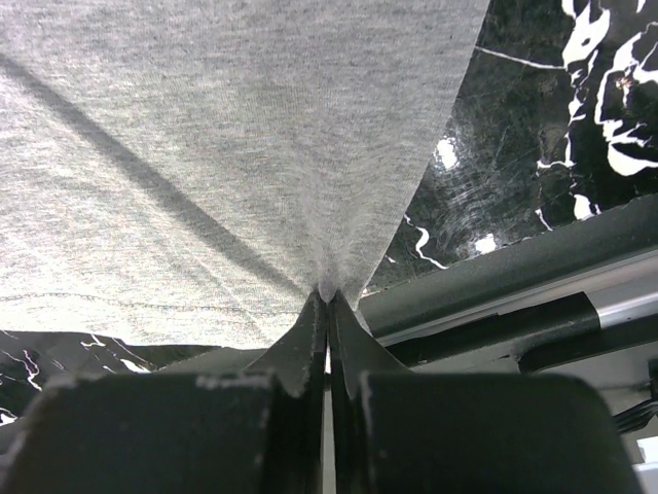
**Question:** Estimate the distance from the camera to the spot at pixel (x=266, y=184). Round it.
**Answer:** 12 cm

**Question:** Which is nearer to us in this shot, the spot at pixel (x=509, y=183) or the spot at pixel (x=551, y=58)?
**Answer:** The spot at pixel (x=551, y=58)

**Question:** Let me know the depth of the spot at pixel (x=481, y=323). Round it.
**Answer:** 17 cm

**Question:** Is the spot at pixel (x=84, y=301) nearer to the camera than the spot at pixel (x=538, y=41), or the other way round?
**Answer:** The spot at pixel (x=538, y=41)

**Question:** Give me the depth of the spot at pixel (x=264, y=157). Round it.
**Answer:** 11 cm

